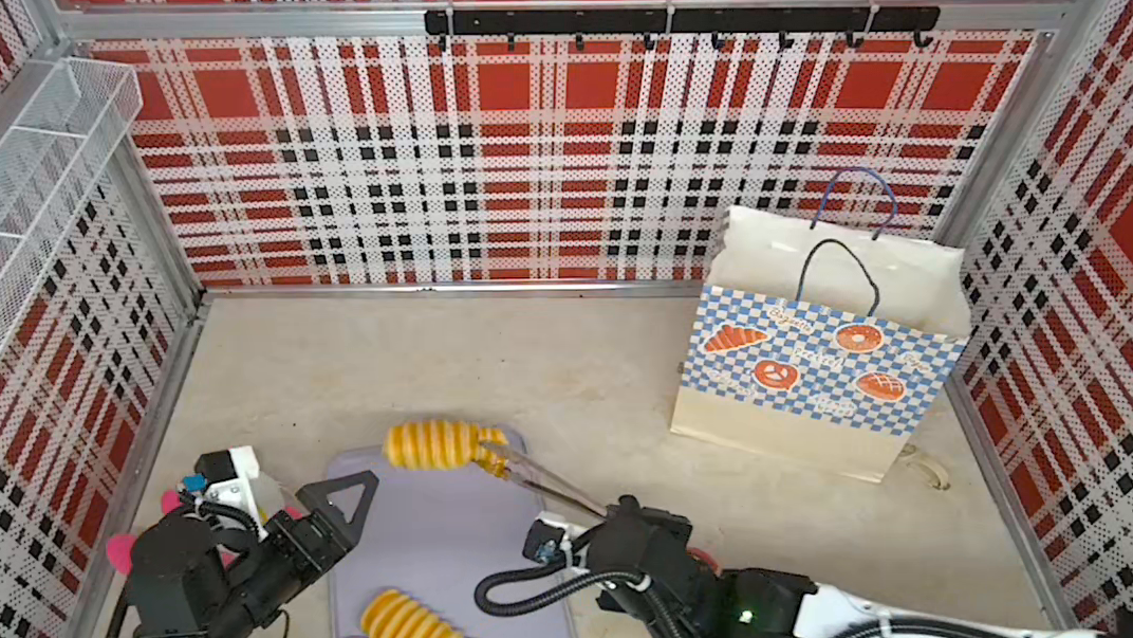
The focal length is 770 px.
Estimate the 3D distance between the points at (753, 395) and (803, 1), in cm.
46.9
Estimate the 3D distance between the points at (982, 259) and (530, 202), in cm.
66.9
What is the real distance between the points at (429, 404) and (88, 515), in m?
0.460
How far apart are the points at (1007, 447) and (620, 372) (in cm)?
54.1
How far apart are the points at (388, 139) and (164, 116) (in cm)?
29.5
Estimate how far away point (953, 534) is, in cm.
97.3
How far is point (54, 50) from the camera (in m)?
0.902
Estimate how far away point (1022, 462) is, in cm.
104.0
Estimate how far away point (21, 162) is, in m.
0.856
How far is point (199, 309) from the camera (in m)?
1.253
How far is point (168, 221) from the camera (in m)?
1.157
